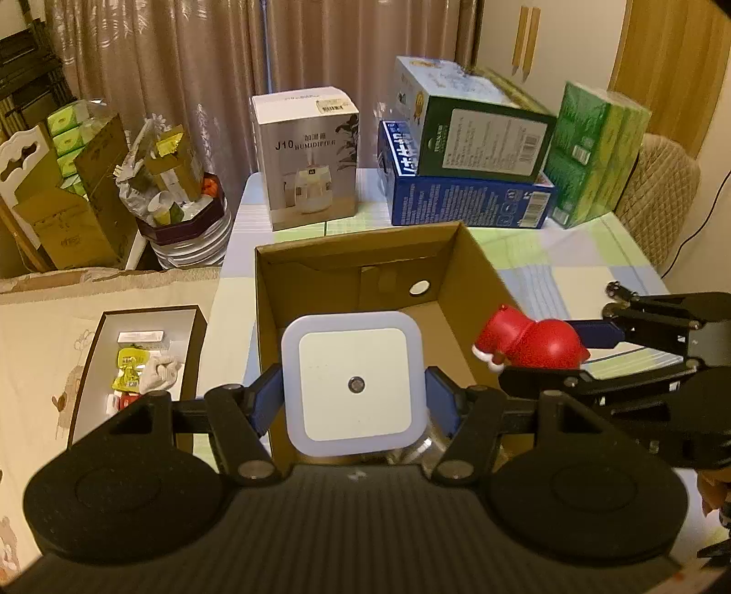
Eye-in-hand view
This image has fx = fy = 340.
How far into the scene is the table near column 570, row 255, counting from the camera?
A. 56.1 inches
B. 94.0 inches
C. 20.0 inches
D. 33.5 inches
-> C
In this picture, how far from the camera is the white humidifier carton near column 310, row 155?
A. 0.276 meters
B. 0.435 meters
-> B
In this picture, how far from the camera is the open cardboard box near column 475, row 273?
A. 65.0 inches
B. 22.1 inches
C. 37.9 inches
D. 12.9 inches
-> D
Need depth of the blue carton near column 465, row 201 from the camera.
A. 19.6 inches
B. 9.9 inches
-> A
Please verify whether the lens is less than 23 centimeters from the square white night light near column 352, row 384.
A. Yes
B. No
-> A
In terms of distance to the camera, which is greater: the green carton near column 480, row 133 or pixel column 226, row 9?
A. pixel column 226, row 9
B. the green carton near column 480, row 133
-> A
